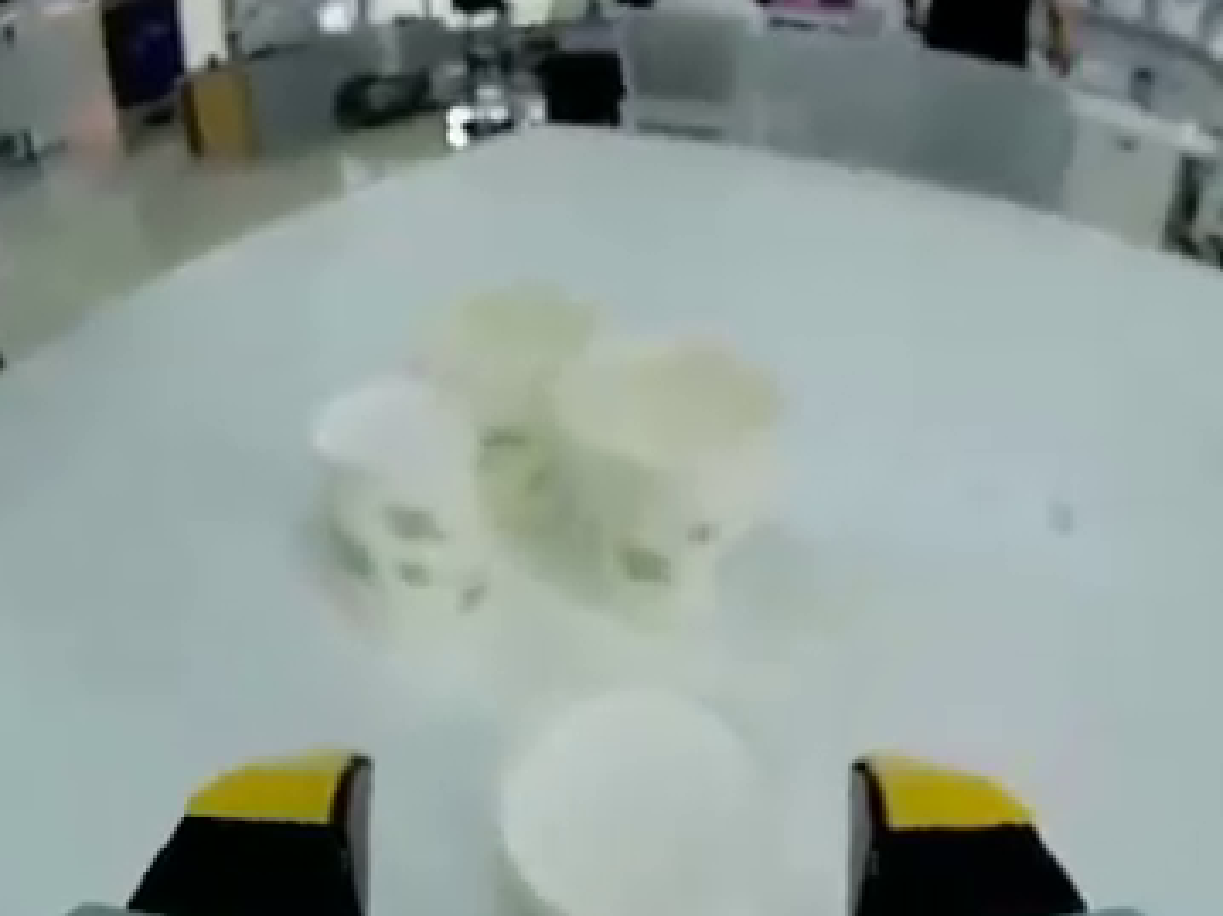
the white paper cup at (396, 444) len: 3.4 in
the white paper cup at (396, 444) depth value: 8.5 in
